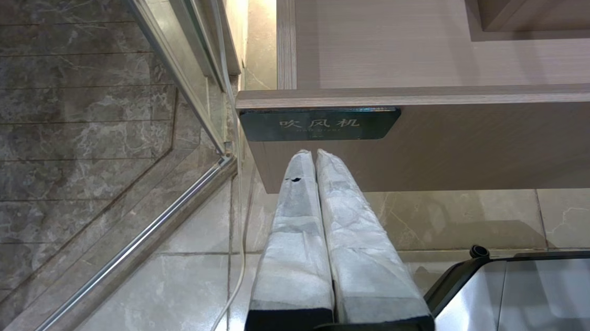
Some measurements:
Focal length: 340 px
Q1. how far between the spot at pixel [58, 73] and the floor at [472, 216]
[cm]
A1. I'd say 81.6 centimeters.

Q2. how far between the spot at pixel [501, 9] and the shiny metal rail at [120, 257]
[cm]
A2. I'd say 62.1 centimeters.

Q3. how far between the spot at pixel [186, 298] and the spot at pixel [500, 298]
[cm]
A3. I'd say 44.6 centimeters.

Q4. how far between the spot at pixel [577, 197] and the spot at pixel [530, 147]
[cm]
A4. I'd say 46.0 centimeters.

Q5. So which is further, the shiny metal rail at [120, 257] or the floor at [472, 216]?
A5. The floor sits farther back.

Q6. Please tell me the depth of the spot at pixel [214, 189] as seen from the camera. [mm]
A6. That's 598 millimeters.

